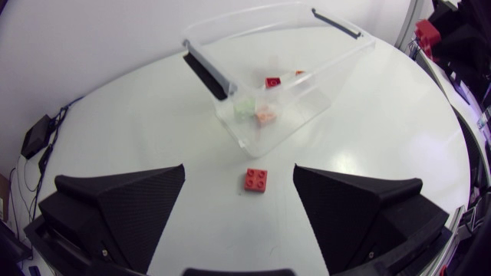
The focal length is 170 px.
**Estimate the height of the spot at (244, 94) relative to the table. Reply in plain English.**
It's 6.8 inches up.

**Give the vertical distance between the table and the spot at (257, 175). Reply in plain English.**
Its height is 0.8 inches.

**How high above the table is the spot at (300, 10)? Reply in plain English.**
It's 6.3 inches up.

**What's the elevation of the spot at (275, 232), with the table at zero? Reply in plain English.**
Its height is 0.0 inches.

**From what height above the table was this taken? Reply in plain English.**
It's 10.9 inches up.

